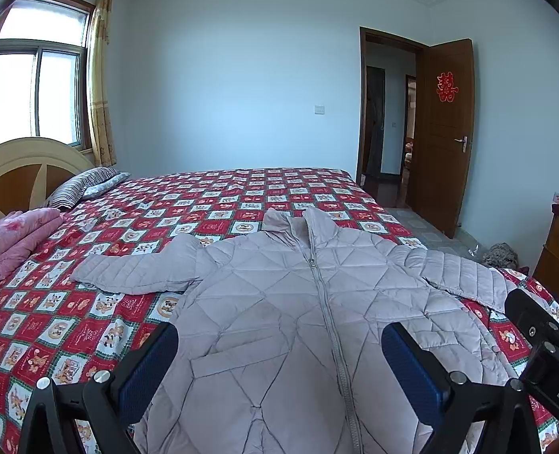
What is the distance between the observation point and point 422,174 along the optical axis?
241.6 cm

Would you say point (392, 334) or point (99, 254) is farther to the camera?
point (99, 254)

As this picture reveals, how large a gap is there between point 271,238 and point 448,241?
2.037m

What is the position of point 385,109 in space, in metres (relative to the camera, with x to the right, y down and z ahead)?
(1.800, -2.069, 3.578)

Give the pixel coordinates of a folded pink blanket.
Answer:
[5,246]

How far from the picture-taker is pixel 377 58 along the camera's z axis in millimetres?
3159

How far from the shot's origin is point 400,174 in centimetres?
399.2

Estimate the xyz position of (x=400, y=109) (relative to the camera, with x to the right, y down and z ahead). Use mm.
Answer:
(2100, -2115, 3560)

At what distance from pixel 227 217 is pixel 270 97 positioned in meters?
1.861

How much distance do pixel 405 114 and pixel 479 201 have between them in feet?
8.758

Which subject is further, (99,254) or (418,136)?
(418,136)

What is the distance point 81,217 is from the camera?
0.885 metres

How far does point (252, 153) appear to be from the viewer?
237.3 cm

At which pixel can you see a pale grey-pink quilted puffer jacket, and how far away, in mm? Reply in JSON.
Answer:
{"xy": [296, 317], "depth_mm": 346}

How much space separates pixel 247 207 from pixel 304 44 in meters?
2.077

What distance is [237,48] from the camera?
6.283 ft

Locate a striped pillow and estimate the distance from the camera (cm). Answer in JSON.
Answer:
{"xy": [80, 183], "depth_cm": 115.2}

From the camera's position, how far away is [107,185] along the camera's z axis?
51.33 inches

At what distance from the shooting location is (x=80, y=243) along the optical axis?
0.646 m

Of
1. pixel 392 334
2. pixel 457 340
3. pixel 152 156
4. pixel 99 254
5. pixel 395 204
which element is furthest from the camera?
pixel 395 204
